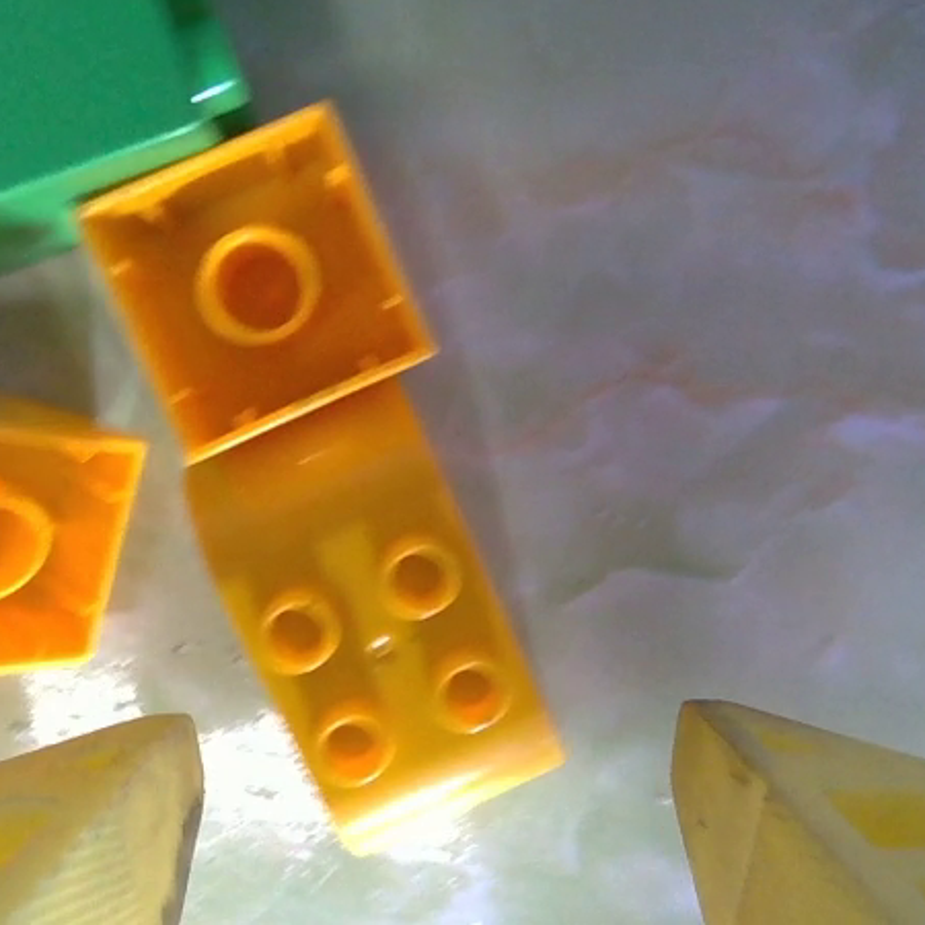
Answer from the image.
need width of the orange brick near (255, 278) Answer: ~31 mm
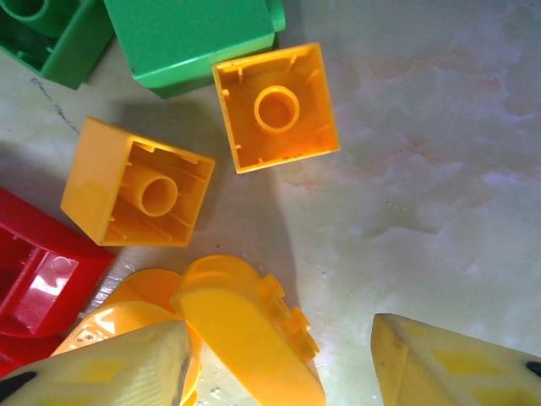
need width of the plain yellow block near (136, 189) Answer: ~41 mm
